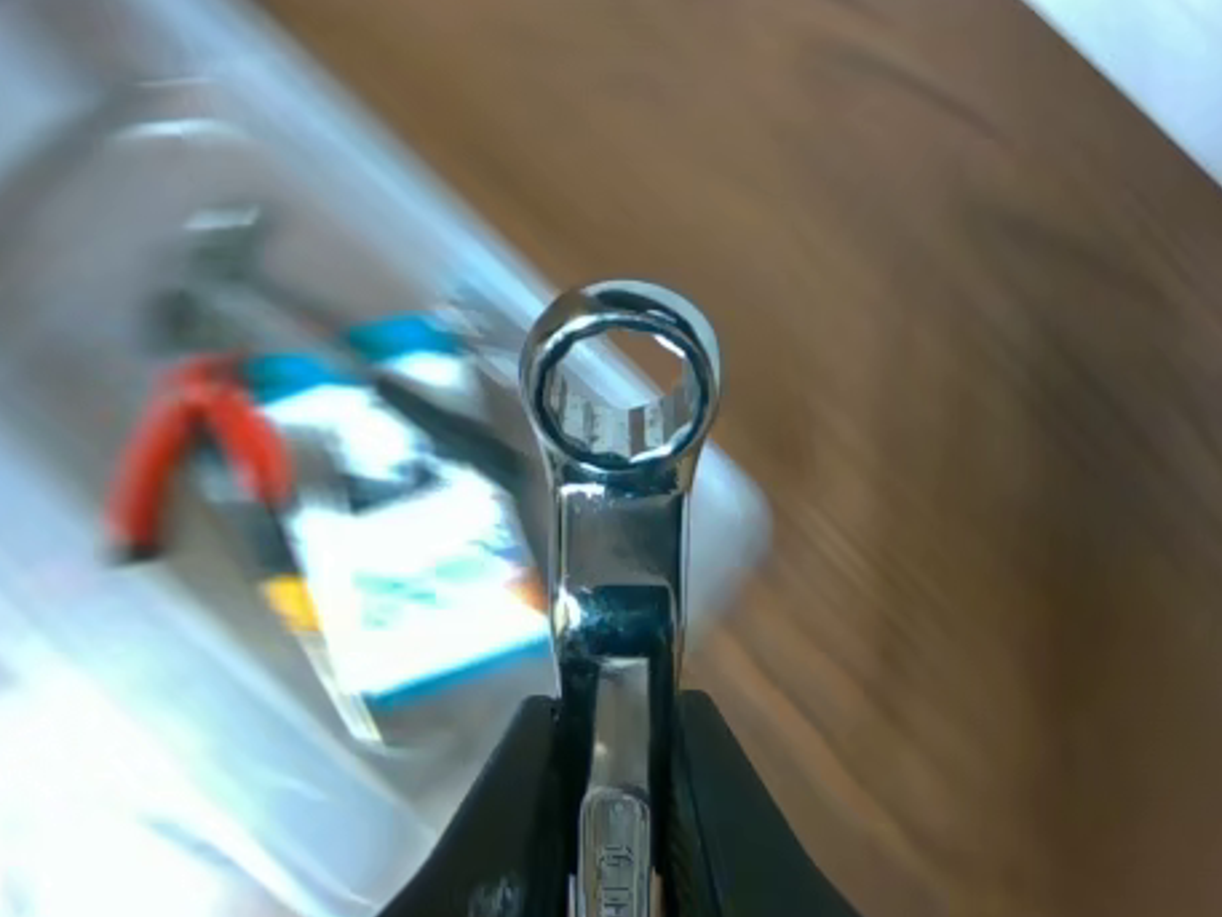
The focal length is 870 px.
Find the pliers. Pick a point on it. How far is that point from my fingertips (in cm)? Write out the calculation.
Where the fingertips would meet: at (597, 764), depth: about 9.5 cm
Pliers: at (199, 410), depth: about 35.3 cm
Forward = object depth - fingertip depth = 35.3 - 9.5 = 25.8 cm
Right of the fingertips: about -16.3 cm
Down from the fingertips: about -4.9 cm
Distance = sqrt(forward^2 + right^2 + down^2) = sqrt(25.8^2 + (-16.3)^2 + (-4.9)^2) = 30.9 cm
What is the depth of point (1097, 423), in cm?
40.0
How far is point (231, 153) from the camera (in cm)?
37.5
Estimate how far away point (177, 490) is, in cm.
35.4
